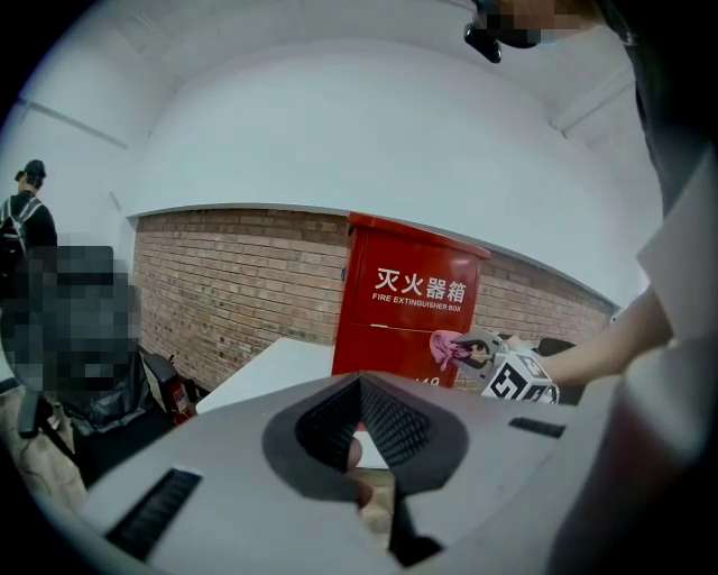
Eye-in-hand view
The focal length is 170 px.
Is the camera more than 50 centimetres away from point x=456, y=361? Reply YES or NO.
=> NO
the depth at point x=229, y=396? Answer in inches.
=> around 15.1 inches
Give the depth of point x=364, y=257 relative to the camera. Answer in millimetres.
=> around 336 millimetres
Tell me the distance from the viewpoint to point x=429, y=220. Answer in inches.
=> around 27.9 inches
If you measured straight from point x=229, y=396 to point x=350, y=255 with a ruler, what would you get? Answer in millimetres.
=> around 541 millimetres
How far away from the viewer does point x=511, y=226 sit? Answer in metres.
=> around 0.698 metres
